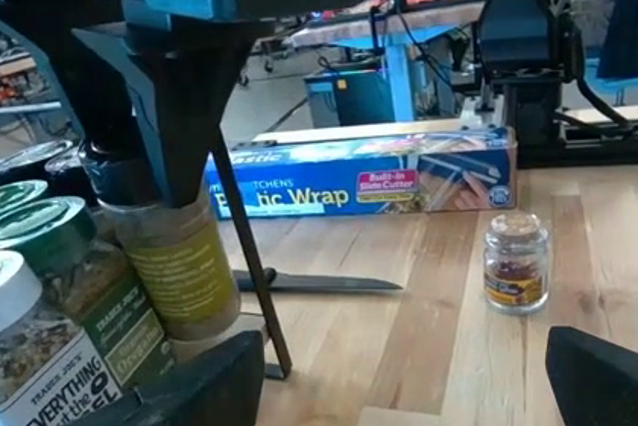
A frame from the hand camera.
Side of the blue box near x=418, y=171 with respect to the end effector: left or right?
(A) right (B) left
(A)
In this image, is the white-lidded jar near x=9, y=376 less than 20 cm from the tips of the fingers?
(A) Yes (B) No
(A)
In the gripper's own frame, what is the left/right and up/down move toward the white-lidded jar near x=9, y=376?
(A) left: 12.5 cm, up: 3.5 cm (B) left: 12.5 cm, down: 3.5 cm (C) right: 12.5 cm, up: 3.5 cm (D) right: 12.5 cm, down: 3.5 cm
(B)
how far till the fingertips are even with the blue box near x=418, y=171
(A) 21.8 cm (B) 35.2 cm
(B)
